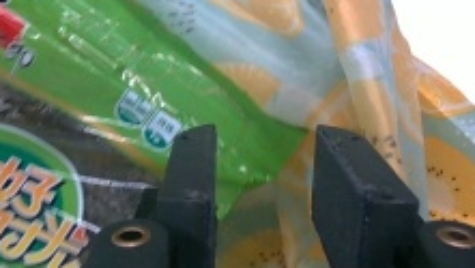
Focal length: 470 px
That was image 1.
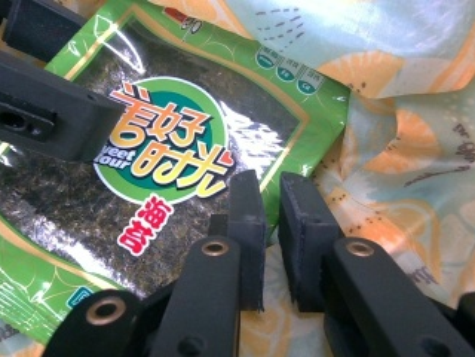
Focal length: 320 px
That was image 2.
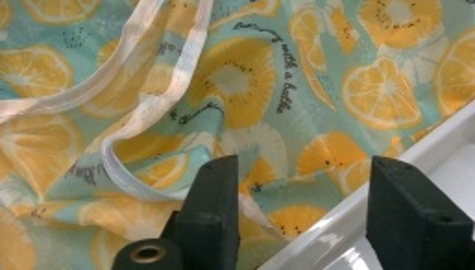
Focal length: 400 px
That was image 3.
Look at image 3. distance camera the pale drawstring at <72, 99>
15.4 cm, roughly.
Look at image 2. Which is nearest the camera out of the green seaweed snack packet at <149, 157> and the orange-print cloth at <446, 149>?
Should be the orange-print cloth.
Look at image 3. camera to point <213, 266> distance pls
Its depth is about 7.2 cm.
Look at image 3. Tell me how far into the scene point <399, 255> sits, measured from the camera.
Maybe 7.9 cm.
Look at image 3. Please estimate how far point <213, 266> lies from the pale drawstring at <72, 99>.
They're about 10.5 cm apart.
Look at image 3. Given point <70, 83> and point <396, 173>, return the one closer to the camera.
The nearer one is point <396, 173>.
